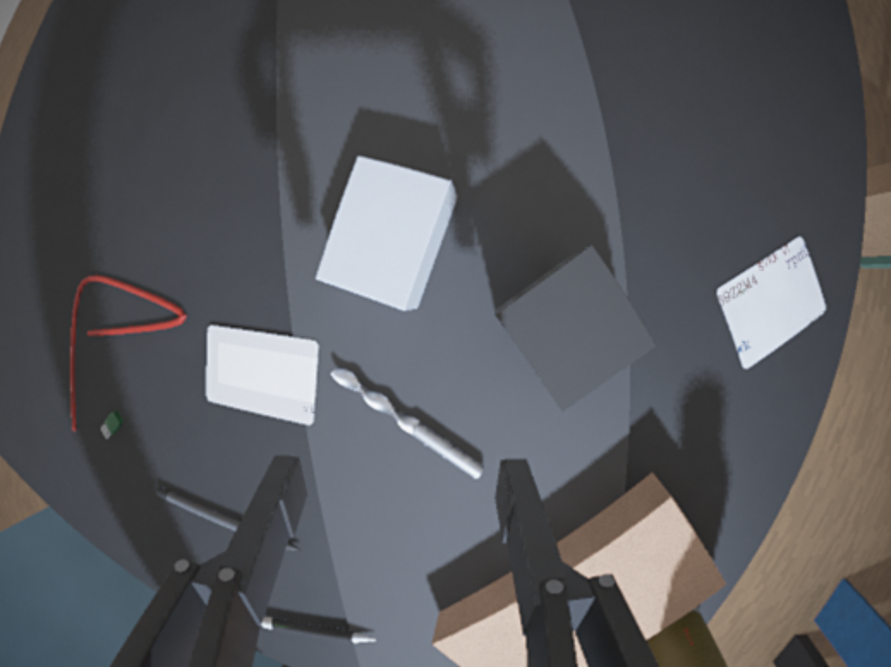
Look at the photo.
(1) does the tool need to go right to center on the card seen at column 263, row 372
Write 1 for yes and 0 for no.
Solution: 0
(2) Please find the distance between the block seen at column 575, row 328 and the gripper's fingertips. Give it in mm. Digits only.
Solution: 96
(3) Quick check: fingertips to the card seen at column 263, row 372, along the approach axis, how far (mm)? Digits only.
Solution: 109
(4) Which direction and how far sideways to align the fingertips with the box seen at column 603, row 544 (mm)? Digits only. Positive means right.
Solution: 112
(5) The box seen at column 387, row 232 is the target. How far do I shift sideways and vertically to align (mm)? Digits only. Count right and down as positive.
Solution: -10, -78
